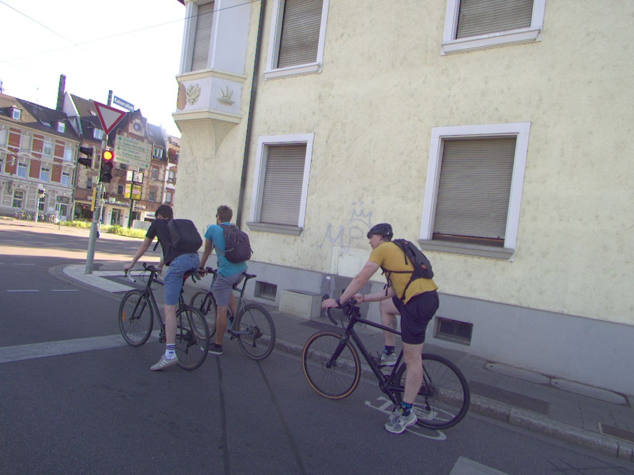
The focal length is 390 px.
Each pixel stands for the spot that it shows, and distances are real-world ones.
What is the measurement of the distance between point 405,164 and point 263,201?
345cm

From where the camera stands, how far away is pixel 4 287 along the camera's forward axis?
294 inches

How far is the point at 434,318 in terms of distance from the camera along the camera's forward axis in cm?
340

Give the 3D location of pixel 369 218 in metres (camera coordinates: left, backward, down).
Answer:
(-1.00, -7.34, -0.34)

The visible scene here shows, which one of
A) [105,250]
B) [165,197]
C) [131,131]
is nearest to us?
[105,250]

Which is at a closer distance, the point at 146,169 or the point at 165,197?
the point at 146,169

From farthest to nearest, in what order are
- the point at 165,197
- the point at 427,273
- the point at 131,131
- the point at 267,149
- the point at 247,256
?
the point at 165,197
the point at 131,131
the point at 267,149
the point at 247,256
the point at 427,273

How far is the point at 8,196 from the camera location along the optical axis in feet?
162

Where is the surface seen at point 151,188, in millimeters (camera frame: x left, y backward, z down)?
(27178, -65424, -7773)

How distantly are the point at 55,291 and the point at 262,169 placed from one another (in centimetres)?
477

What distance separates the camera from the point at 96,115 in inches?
391

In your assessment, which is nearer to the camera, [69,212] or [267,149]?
[267,149]

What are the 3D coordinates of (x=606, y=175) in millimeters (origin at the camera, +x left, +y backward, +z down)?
(-4102, -5468, -844)

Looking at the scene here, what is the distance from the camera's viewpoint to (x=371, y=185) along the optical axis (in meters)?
7.37

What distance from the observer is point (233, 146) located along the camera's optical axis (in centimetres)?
941

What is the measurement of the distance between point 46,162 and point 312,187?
57.1m

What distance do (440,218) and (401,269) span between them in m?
3.60

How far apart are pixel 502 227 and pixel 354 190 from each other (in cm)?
273

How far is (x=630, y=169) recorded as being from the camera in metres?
5.32

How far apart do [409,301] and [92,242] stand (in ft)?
76.4

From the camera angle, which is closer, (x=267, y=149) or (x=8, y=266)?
(x=267, y=149)

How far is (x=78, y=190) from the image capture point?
184 ft

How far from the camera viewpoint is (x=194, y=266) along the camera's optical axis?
4387 millimetres
